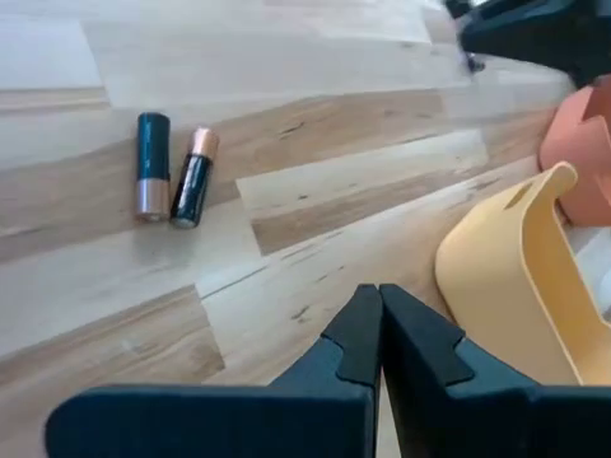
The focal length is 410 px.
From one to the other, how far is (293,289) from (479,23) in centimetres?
18.9

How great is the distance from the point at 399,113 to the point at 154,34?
7.22 inches

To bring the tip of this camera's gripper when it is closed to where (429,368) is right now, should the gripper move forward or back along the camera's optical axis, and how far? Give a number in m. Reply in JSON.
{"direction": "back", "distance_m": 0.045}

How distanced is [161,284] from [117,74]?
3.98 inches

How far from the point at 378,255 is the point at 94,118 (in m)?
0.179

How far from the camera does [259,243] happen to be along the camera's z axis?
22.7 centimetres

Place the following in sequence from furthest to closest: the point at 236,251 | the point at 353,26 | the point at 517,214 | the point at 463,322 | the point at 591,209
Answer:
the point at 591,209
the point at 353,26
the point at 463,322
the point at 517,214
the point at 236,251

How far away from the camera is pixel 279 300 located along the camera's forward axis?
0.226 metres

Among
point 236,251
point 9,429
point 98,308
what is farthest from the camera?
point 236,251

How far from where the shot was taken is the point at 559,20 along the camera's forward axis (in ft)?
0.654

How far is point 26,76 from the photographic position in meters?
0.182

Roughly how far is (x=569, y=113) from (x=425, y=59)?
237 millimetres

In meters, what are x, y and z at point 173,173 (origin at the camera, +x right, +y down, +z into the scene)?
(-0.063, -0.027, 0.208)

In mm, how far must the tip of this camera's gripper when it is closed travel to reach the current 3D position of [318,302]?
136

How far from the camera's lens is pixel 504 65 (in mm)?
457

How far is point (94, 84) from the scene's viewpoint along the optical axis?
0.196m

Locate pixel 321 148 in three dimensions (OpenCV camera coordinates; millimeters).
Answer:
(11, -52, 267)

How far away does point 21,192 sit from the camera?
172 mm

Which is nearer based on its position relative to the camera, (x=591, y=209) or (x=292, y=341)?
(x=292, y=341)

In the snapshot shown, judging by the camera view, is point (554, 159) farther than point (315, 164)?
Yes

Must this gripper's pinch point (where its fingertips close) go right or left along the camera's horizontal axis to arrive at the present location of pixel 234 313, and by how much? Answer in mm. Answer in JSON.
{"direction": "left", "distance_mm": 56}

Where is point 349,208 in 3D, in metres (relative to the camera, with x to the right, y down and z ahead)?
(0.029, -0.014, 0.270)

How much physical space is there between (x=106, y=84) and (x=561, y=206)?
473mm

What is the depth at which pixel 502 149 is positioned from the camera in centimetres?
41.1

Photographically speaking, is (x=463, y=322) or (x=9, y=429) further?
(x=463, y=322)

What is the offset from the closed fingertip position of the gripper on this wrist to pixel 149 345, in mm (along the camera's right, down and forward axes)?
(-88, 31, 78)

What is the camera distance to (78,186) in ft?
0.602
